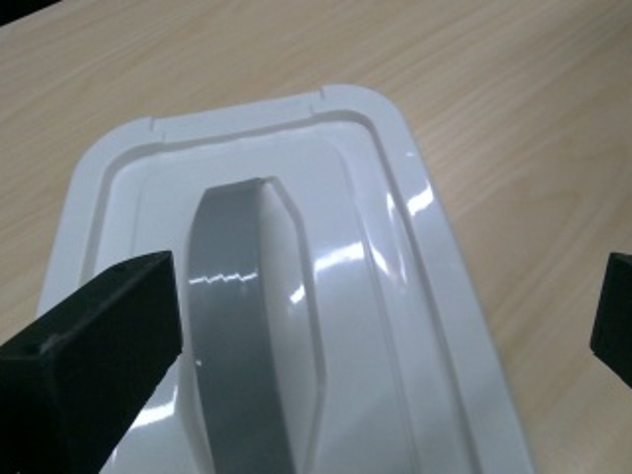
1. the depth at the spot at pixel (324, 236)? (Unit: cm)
About 19.2 centimeters from the camera.
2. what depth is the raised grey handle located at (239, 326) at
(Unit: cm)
Roughly 14.1 centimeters.
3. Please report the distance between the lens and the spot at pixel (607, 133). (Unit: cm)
Depth: 20.8 centimeters.
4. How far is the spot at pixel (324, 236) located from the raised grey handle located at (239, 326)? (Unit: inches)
Around 2.6 inches, point to point.
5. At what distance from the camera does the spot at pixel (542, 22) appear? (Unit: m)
That's 0.260 meters.
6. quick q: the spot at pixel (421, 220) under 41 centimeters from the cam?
Yes.
